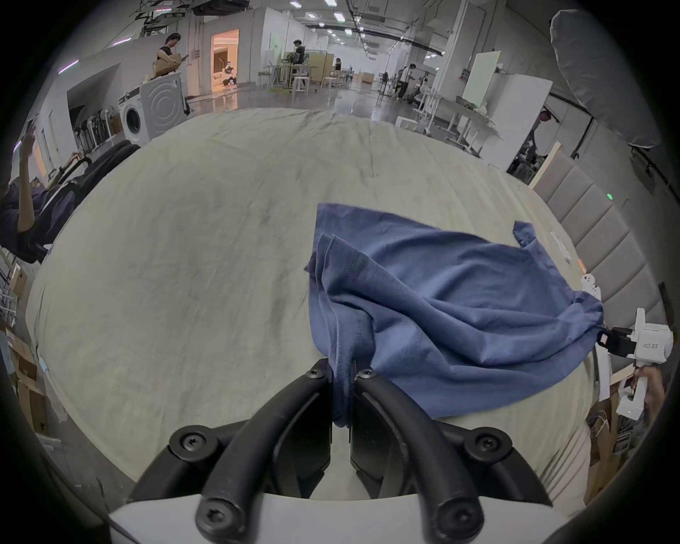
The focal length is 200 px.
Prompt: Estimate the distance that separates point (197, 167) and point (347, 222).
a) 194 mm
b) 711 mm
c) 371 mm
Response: c)

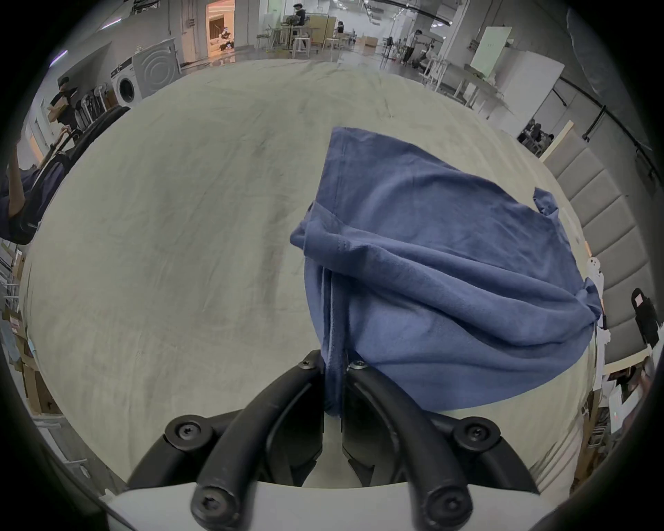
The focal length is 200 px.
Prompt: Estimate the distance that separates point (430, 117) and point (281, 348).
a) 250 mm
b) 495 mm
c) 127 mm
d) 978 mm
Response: b)

